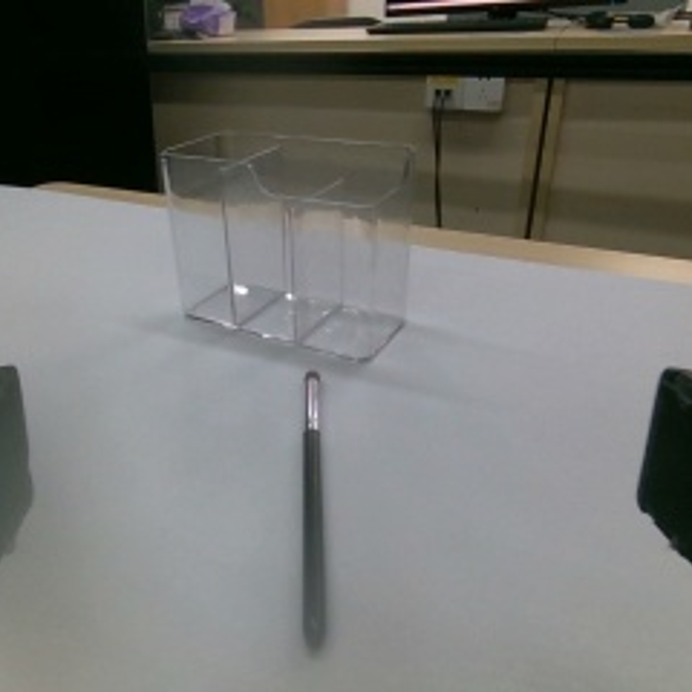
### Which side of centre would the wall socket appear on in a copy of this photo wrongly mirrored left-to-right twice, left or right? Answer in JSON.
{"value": "right"}

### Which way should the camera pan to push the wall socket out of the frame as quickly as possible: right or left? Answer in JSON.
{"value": "left"}

